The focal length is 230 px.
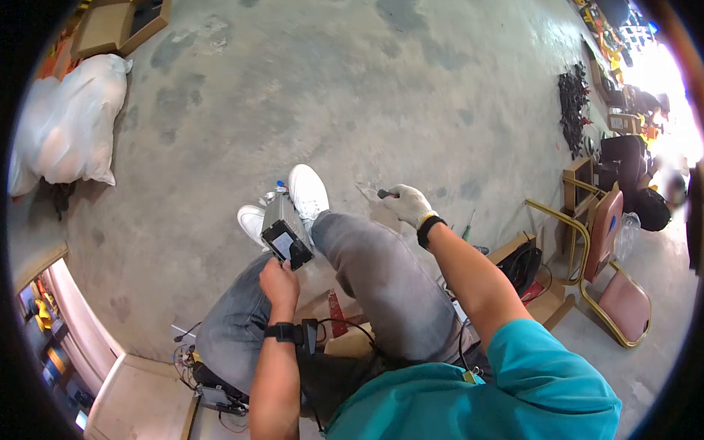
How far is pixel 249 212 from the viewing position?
25.53 inches

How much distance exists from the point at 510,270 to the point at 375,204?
0.69 m

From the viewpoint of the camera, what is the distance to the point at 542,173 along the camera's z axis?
772 mm

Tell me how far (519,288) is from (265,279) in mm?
1043

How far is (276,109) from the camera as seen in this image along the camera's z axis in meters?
0.60

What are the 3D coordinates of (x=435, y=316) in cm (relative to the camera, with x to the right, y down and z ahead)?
(12.1, 14.0, 29.9)

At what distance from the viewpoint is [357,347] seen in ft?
1.63

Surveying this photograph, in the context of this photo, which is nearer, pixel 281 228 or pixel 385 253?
pixel 385 253

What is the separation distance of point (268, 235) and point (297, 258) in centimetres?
8.4

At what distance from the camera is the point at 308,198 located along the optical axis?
640mm

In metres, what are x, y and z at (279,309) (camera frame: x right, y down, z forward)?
(-0.126, 0.155, 0.364)

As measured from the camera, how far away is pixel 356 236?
1.073 feet

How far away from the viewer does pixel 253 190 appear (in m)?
0.65

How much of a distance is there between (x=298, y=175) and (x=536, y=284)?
1.14 metres

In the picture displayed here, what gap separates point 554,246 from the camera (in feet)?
2.87

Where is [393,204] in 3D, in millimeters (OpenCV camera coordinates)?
(97, -36, 533)

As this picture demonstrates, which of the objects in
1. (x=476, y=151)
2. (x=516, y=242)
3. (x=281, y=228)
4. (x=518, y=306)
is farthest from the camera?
(x=516, y=242)

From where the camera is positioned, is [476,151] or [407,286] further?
[476,151]

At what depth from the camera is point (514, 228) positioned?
0.86m

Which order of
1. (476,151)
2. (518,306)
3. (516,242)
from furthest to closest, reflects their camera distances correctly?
(516,242) > (476,151) > (518,306)

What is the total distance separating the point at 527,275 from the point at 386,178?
2.600 feet

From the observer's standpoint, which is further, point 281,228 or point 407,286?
point 281,228

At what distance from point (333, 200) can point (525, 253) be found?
0.86m
